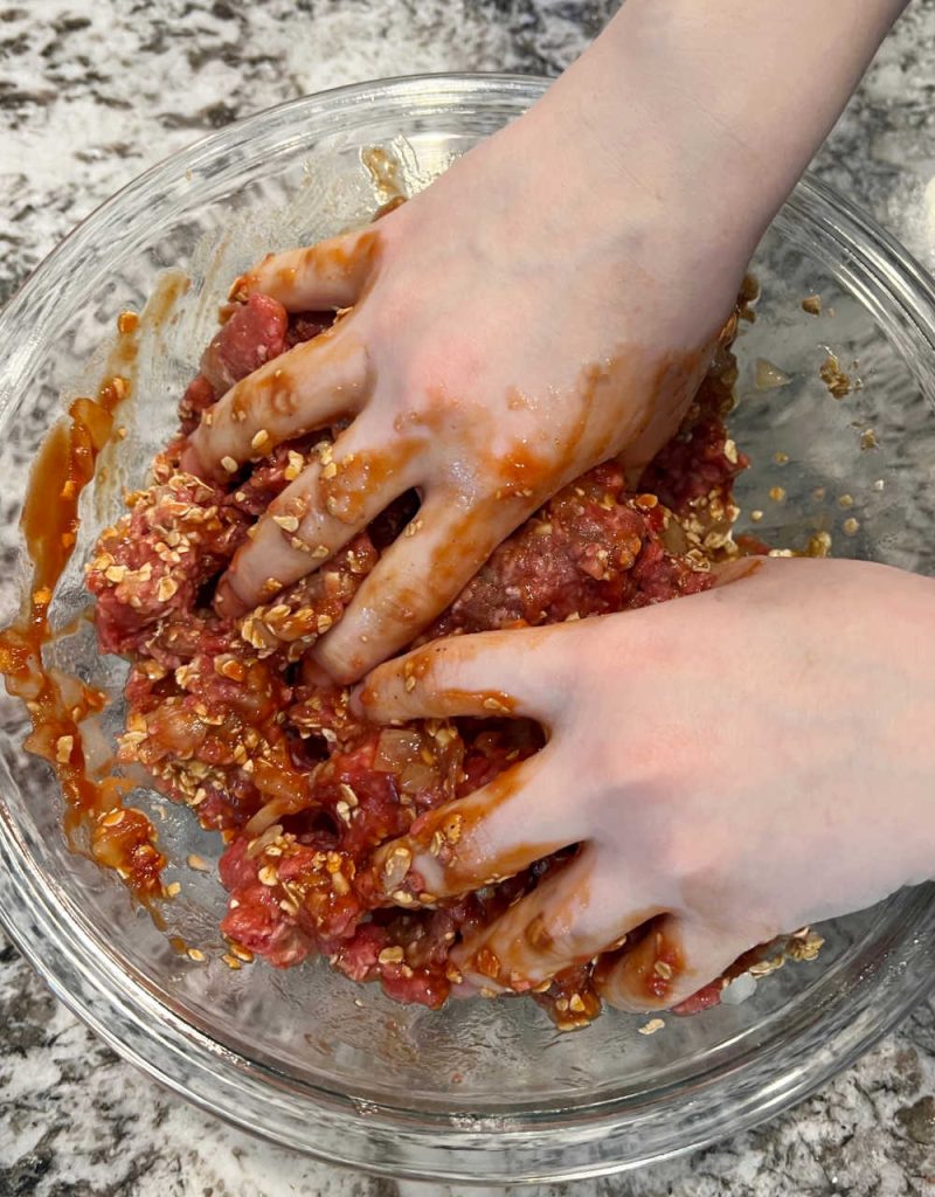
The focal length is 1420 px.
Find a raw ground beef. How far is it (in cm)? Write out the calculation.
Location: (309, 733)
Endpoints: (201, 823), (728, 350)
Size in pixels = √((728 − 201)² + (823 − 350)²) = 708 px
Real size ≈ 18.5 cm
Depth = focal length × real size / size in pixels = 1420 × 18.5 / 708 = 37.1 cm
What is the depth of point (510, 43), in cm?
47.8
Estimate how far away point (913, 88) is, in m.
0.480
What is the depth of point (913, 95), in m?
0.479
